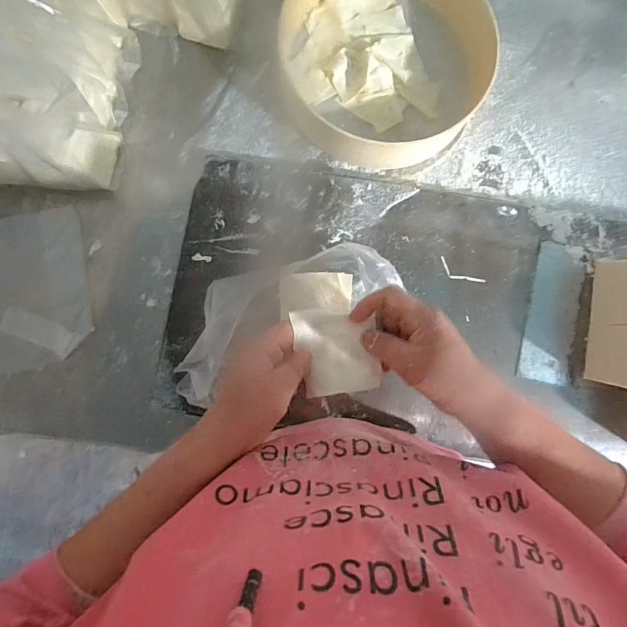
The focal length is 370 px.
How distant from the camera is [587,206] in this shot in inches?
21.83

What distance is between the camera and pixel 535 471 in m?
0.28

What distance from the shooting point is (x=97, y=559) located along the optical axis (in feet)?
0.91

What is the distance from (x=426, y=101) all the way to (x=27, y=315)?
0.66 m

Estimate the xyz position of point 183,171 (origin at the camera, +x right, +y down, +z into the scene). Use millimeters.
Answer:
(-190, -211, 540)

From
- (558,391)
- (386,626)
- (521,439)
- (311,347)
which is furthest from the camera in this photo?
(558,391)

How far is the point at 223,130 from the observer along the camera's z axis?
21.50 inches

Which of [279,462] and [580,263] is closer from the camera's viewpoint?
[279,462]

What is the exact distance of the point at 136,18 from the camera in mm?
557

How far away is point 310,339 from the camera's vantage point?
1.112 feet

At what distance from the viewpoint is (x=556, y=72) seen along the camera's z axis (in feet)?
1.84

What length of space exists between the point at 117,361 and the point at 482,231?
0.55m

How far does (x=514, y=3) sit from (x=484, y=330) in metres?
0.53

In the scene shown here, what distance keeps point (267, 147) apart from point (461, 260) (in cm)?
33.2

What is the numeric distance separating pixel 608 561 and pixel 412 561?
11.3cm

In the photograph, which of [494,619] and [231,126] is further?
[231,126]

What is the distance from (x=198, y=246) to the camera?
0.52 metres

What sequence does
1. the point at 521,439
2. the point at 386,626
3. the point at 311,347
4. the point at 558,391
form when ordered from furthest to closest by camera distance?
the point at 558,391 > the point at 311,347 > the point at 521,439 > the point at 386,626

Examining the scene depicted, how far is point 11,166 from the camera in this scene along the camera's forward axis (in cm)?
47.3

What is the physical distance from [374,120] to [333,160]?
0.09m

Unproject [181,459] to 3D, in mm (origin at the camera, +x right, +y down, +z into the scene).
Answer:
(-98, 108, 288)

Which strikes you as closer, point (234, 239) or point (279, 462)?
point (279, 462)

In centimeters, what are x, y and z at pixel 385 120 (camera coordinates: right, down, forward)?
(10.7, -28.8, 53.4)
